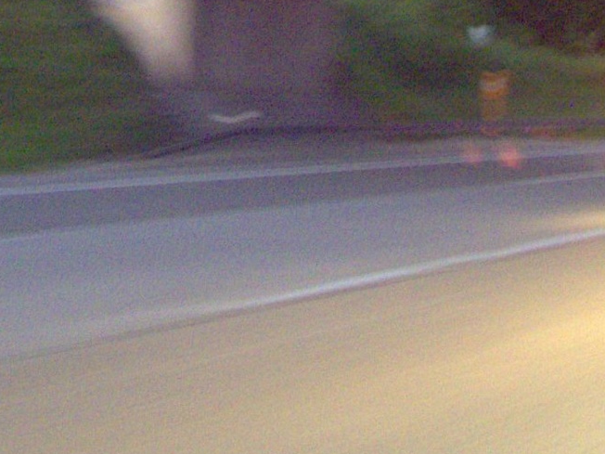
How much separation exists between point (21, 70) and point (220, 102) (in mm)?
5219

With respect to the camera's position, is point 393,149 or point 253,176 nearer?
point 253,176

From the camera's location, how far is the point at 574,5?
61824mm

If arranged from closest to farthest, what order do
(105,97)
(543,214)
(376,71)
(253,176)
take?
(543,214), (253,176), (105,97), (376,71)

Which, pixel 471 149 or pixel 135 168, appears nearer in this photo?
pixel 135 168

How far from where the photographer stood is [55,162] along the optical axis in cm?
1781

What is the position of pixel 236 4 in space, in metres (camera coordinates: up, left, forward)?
(5.77, 1.78, 24.36)

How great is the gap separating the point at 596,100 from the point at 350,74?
750 inches

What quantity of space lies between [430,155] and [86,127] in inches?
344

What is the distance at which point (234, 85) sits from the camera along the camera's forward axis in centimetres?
2475

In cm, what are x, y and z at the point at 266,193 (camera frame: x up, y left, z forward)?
(48, 54, 1389)

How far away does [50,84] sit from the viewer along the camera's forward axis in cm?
2084

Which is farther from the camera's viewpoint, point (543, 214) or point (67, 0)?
point (67, 0)

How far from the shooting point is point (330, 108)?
26440mm

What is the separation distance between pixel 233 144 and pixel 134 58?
11.6ft

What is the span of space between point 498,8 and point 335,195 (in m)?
50.8

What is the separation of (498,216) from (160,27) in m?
13.9

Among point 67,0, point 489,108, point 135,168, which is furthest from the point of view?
point 489,108

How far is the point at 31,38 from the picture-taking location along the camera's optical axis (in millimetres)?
21859

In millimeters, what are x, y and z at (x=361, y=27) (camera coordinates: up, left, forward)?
(7364, -2276, 35302)

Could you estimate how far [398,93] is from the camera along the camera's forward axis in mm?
30826

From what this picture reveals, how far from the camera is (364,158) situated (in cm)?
2231

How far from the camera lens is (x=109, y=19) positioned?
24.6m
